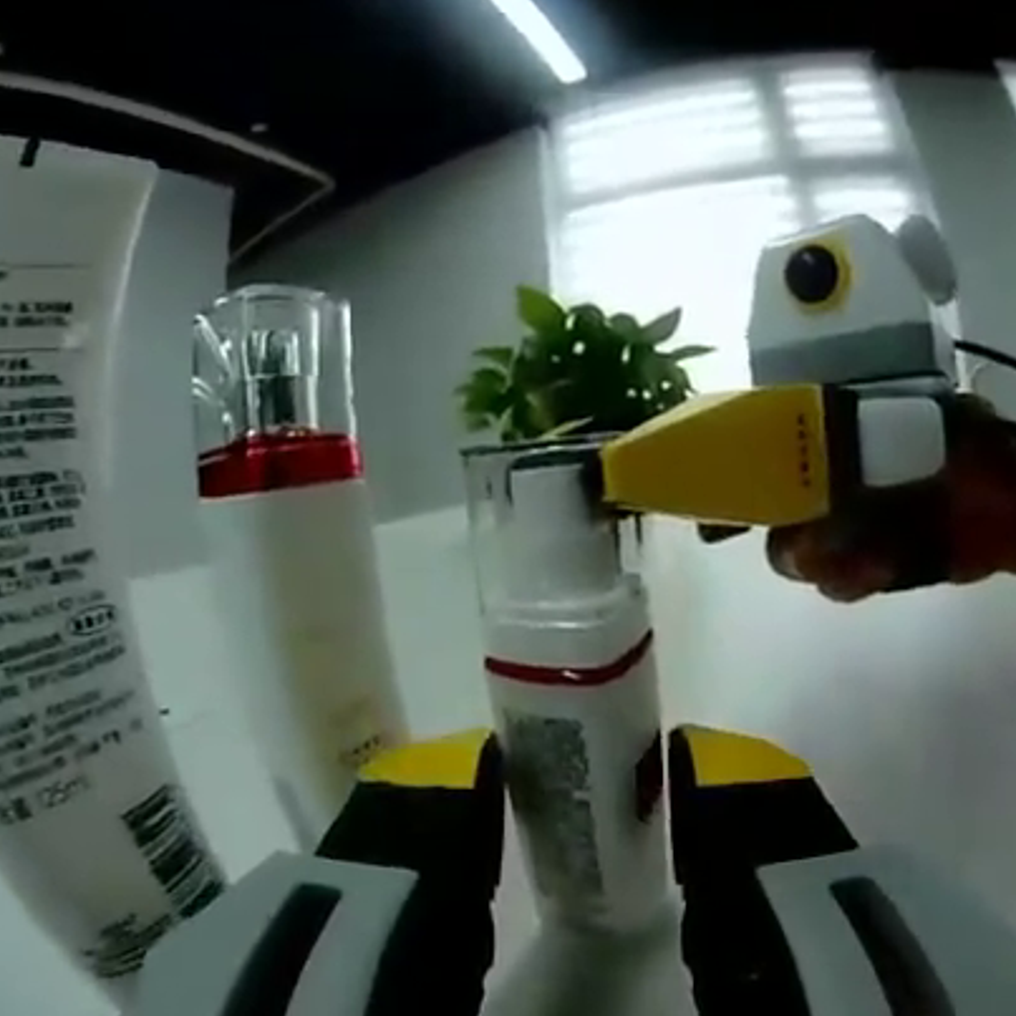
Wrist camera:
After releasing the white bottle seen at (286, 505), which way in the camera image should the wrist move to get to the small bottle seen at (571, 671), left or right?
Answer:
Right
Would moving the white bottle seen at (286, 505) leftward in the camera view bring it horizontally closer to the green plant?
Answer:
No
